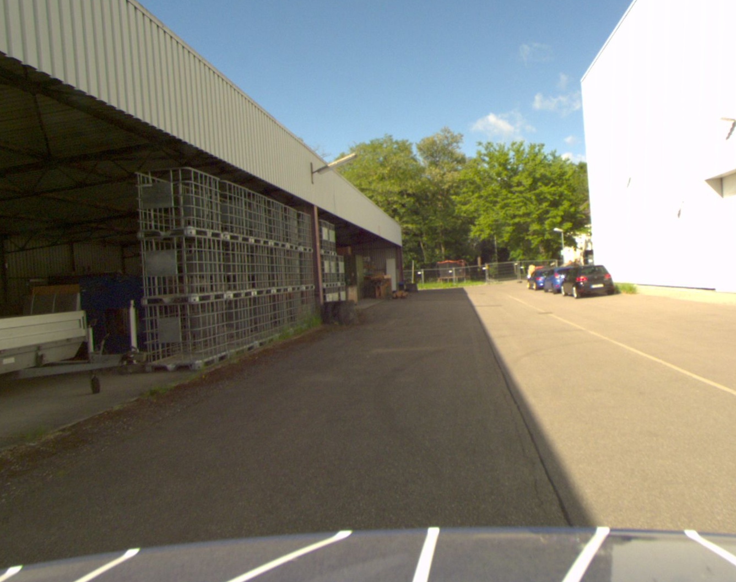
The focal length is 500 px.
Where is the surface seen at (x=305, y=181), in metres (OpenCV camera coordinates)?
(-1.70, -3.32, 15.49)

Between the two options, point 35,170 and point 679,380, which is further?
point 35,170

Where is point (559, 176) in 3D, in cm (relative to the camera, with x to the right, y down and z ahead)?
(2035, -1195, 4955)

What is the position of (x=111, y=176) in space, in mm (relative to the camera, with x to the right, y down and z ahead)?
(-7441, -3465, 16158)

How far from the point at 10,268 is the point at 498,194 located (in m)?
40.7

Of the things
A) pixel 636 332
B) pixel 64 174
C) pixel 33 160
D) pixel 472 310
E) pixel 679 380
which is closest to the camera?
pixel 679 380

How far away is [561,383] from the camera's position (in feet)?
22.8

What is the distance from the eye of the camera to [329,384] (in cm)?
813

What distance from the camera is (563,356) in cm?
907

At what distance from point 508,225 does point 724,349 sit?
45.1 m

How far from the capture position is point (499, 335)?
12.4 m

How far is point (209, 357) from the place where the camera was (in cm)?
1054

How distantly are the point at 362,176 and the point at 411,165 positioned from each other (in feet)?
17.7

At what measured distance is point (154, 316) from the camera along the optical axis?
976 centimetres

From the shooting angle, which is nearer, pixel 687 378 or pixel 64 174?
pixel 687 378

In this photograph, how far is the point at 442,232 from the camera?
2445 inches

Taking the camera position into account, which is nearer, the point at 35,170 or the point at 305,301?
the point at 35,170

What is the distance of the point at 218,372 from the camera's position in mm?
9445

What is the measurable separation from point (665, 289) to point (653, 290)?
0.54 meters

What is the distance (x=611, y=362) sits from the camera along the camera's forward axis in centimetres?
835

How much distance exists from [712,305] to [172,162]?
55.5 feet

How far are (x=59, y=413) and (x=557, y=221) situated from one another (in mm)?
46829

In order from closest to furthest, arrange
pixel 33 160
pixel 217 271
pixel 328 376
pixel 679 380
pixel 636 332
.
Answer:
pixel 679 380
pixel 328 376
pixel 217 271
pixel 636 332
pixel 33 160
